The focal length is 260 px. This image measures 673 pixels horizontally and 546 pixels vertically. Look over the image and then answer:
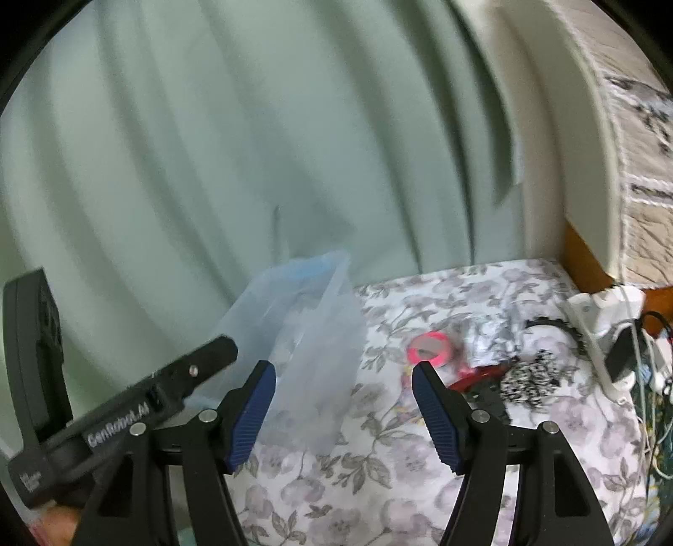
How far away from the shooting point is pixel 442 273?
20.35 inches

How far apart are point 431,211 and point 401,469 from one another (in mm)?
410

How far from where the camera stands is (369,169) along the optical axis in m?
0.43

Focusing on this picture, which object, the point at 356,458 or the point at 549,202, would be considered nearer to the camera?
the point at 356,458

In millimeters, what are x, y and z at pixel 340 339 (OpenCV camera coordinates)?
(0, 64, 369)

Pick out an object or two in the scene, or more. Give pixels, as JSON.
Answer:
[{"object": "white power strip", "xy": [606, 311]}]

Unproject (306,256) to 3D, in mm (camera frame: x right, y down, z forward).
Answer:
(-80, -92, 601)

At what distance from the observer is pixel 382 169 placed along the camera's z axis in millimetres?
436

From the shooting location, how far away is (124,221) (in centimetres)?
33.9

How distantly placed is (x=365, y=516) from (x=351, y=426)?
0.14 metres

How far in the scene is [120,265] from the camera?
350mm

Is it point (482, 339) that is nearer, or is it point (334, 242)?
point (482, 339)

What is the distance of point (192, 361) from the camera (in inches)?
4.52

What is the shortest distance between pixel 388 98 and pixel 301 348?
373mm

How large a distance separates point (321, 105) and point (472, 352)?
442 mm

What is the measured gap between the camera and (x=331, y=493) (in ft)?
0.85

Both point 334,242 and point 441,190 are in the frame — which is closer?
point 441,190

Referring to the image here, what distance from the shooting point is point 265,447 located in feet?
1.15
